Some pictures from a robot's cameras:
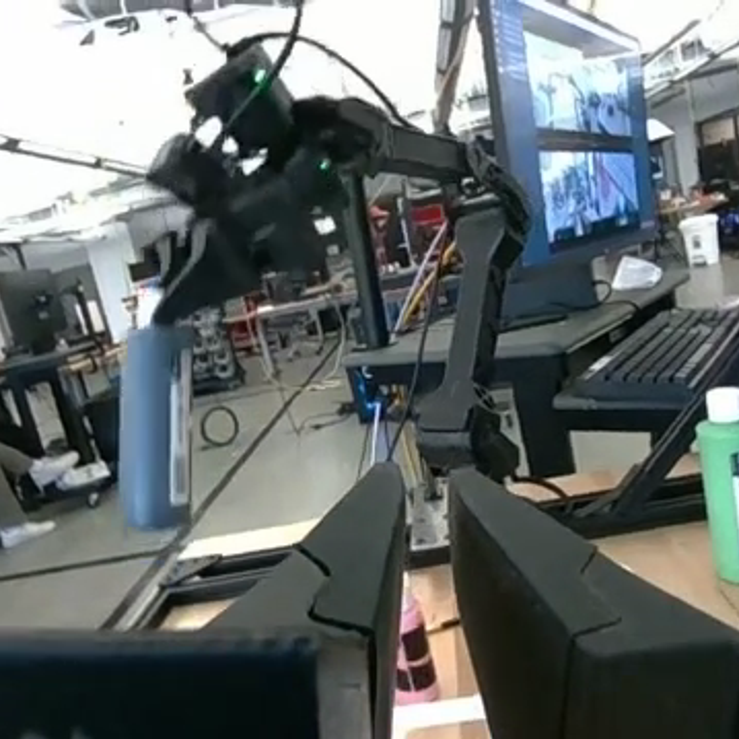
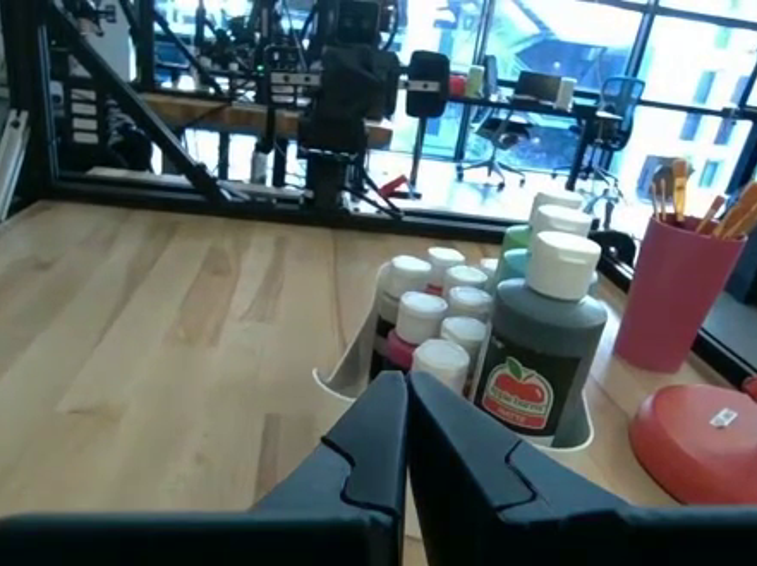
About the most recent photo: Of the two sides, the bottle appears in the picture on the right.
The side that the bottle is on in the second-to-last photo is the left.
